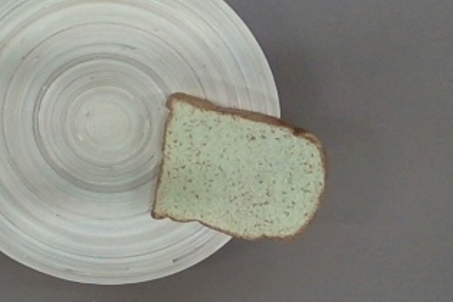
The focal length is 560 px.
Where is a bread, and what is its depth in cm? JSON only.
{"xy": [243, 173], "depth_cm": 47.9}
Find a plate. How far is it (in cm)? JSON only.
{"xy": [63, 124], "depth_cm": 50.5}
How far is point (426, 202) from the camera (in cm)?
54.7
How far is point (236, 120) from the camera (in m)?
0.466
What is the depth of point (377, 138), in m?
0.522
